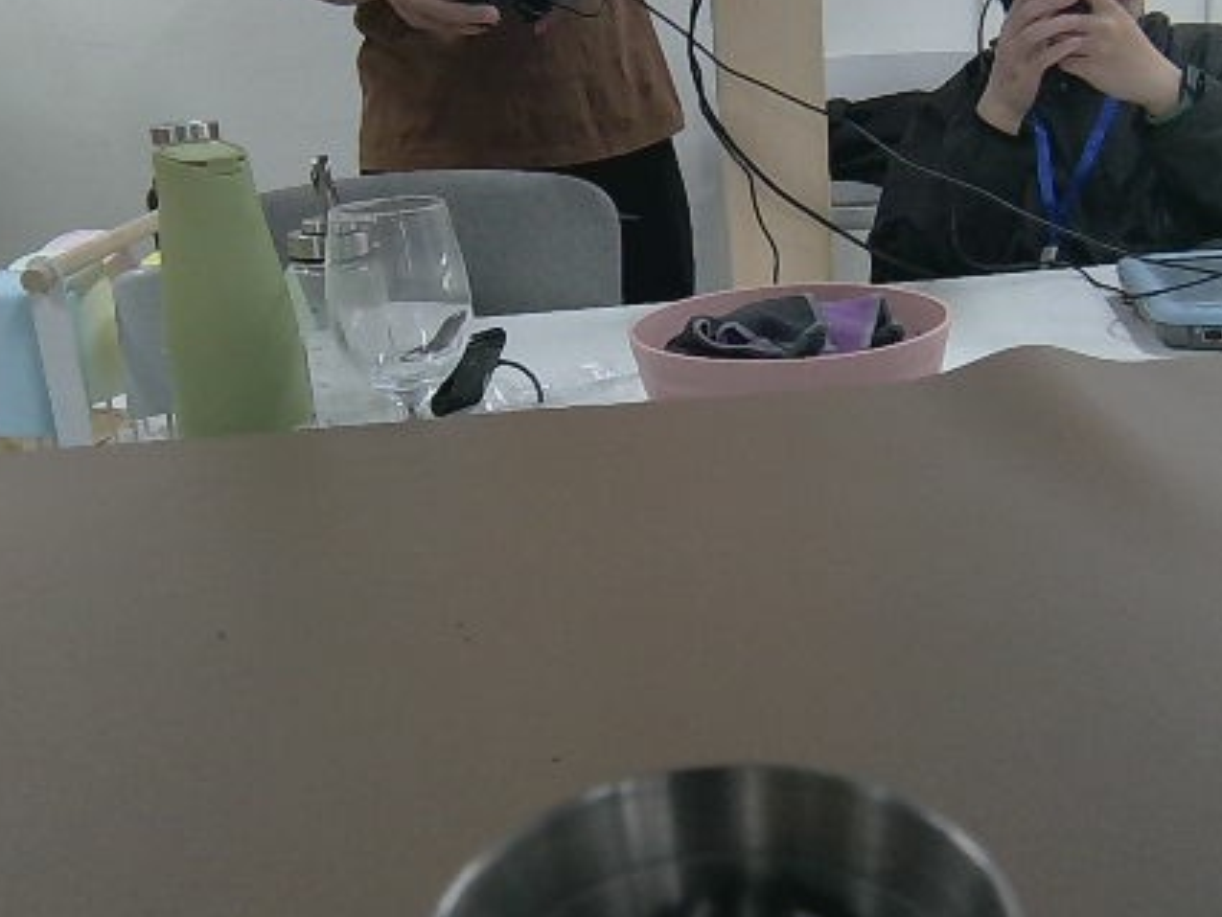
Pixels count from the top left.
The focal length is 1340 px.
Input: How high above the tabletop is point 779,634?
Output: around 0.000m
